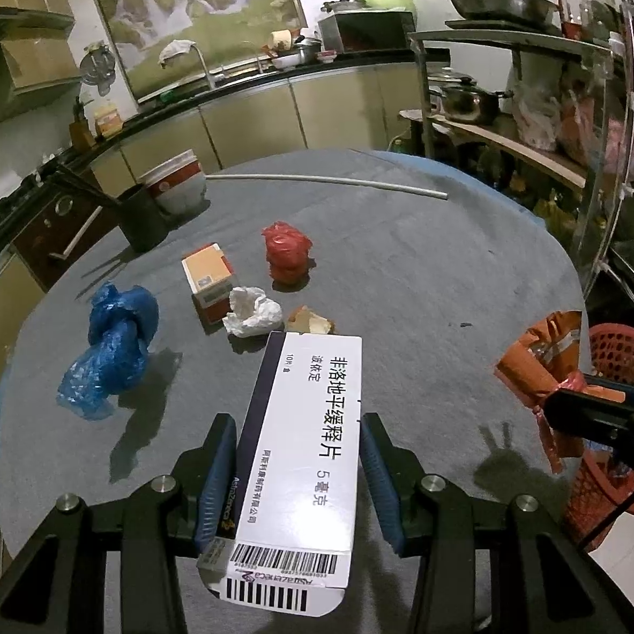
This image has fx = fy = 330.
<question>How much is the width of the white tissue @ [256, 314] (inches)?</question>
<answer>1.9 in</answer>
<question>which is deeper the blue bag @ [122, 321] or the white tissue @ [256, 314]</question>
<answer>the white tissue</answer>
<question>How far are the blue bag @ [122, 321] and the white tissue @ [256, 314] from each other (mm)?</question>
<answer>123 mm</answer>
